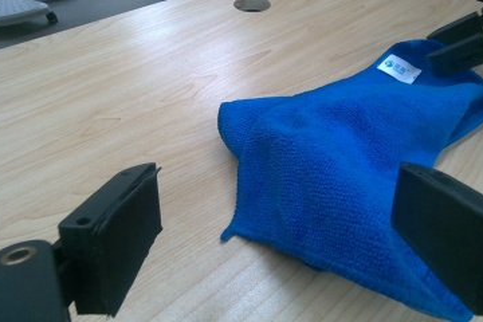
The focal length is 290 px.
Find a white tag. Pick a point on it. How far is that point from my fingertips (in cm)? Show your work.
Where the fingertips would meet: pixel (269, 180), depth ~ 11.4 cm
White tag: pixel (395, 66), depth ~ 27.8 cm
Forward = object depth - fingertip depth = 27.8 - 11.4 = 16.4 cm
Right of the fingertips ~ 13.5 cm
Down from the fingertips ~ -9.8 cm
Distance = sqrt(forward**2 + right**2 + down**2) = sqrt(16.4**2 + 13.5**2 + (-9.8)**2) = 23.4 cm
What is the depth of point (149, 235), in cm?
8.6
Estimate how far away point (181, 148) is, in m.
0.222
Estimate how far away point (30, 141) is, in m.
0.225
